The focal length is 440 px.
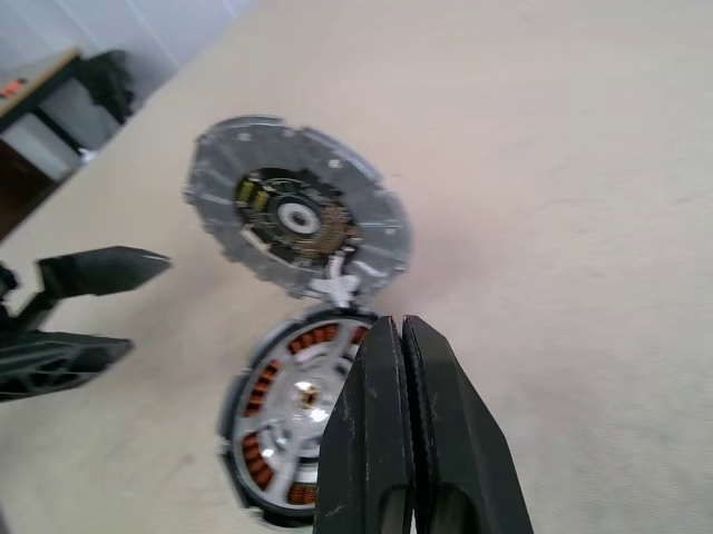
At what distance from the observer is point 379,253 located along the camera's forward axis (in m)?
0.17

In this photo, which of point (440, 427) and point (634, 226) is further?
point (634, 226)

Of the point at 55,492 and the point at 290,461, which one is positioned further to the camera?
the point at 55,492

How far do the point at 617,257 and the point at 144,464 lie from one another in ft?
0.81

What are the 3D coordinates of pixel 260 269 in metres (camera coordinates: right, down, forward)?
(-0.042, 0.001, 0.201)

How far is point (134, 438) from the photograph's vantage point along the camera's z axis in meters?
0.24

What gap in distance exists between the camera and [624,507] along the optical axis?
0.436ft

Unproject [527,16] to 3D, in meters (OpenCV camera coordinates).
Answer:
(0.134, -0.194, 0.334)

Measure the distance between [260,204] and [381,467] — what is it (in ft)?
0.44

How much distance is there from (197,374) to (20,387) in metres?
0.09

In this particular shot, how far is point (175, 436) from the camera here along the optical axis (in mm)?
228

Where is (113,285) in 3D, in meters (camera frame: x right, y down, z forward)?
(-0.141, 0.011, 0.256)

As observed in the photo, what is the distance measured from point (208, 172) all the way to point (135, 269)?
0.12 meters

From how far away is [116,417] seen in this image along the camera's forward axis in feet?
0.84

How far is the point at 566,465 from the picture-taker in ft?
0.48

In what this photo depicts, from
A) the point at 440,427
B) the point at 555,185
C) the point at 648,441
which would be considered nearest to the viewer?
the point at 440,427

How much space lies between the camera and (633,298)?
169 millimetres

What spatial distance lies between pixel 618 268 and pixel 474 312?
0.06m

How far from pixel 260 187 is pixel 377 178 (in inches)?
2.01

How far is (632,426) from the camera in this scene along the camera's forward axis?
0.14 m

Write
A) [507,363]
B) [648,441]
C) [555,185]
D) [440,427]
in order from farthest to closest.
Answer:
[555,185] → [507,363] → [648,441] → [440,427]

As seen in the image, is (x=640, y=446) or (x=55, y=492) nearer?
(x=640, y=446)

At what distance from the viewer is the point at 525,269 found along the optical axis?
0.651ft
